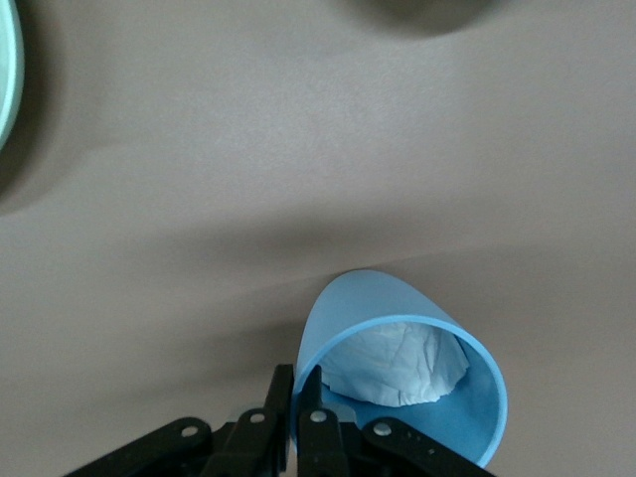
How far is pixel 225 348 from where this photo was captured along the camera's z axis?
244 mm

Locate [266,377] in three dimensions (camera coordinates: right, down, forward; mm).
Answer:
(-35, 87, 248)

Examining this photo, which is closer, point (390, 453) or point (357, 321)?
point (390, 453)

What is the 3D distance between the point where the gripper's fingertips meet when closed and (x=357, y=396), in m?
0.045

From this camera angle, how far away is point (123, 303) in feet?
0.776

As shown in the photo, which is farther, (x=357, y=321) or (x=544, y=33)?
(x=544, y=33)

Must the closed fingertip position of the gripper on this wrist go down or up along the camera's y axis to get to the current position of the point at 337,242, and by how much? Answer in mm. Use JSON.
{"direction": "up", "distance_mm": 62}

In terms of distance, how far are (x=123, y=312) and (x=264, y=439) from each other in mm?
169

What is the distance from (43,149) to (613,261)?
0.351 metres

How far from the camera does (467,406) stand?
0.547ft

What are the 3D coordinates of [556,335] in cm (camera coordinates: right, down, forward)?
(15.4, 6.0, 24.9)

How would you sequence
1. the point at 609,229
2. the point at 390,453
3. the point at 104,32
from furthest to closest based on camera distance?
the point at 609,229, the point at 104,32, the point at 390,453

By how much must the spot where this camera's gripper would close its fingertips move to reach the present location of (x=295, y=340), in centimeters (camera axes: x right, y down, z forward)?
(-0.6, 0.0, 8.0)

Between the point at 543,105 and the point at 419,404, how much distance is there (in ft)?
0.596

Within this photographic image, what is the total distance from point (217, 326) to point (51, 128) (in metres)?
0.148

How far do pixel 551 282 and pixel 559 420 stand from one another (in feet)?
0.328

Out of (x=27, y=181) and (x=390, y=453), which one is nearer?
(x=390, y=453)

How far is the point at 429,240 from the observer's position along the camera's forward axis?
0.235 meters

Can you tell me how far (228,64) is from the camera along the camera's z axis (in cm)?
21.3

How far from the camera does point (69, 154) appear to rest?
0.219 m

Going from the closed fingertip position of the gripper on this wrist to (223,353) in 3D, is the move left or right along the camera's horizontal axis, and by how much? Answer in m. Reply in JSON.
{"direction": "left", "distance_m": 0.052}

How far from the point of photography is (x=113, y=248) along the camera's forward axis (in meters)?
0.230

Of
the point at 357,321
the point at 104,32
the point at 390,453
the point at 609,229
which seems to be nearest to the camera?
the point at 390,453

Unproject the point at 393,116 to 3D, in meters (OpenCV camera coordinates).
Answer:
(0.041, -0.072, 0.221)

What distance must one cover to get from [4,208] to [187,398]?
6.25 inches

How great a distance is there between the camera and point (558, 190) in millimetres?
232

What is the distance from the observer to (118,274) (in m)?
0.233
